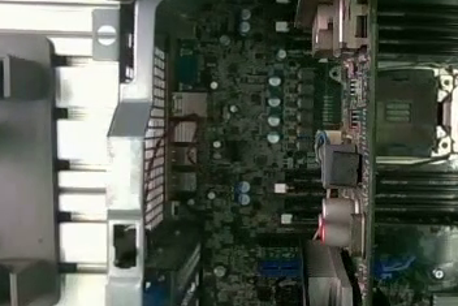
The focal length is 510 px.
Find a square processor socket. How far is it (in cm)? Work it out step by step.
Pixel: (406, 93)
Opposite edges: (407, 69), (407, 155)
Span in pixels = 155 − 69 = 86 px
Real span ≈ 6.3 cm
Distance from the camera = focal length × real span ÷ span in pixels = 510 × 6.3 ÷ 86 = 37.4 cm
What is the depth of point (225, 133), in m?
0.375
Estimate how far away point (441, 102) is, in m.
0.379
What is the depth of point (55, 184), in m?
0.388
